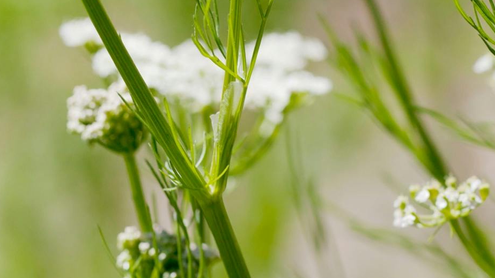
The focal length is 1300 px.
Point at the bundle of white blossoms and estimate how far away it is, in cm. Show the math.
Pixel: (206, 76)
Edges: (65, 43), (329, 83)
Apparent size = √((329 − 65)² + (83 − 43)²) = 267 px
Actual size ≈ 4.6 cm
Depth = focal length × actual size ÷ apparent size = 1300 × 4.6 ÷ 267 = 22.4 cm
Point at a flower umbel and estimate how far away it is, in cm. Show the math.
Pixel: (440, 202)
Edges: (395, 215), (490, 188)
Apparent size = √((490 − 395)² + (215 − 188)²) = 99 px
Actual size ≈ 1.4 cm
Depth = focal length × actual size ÷ apparent size = 1300 × 1.4 ÷ 99 = 18.4 cm
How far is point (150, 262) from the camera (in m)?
0.193
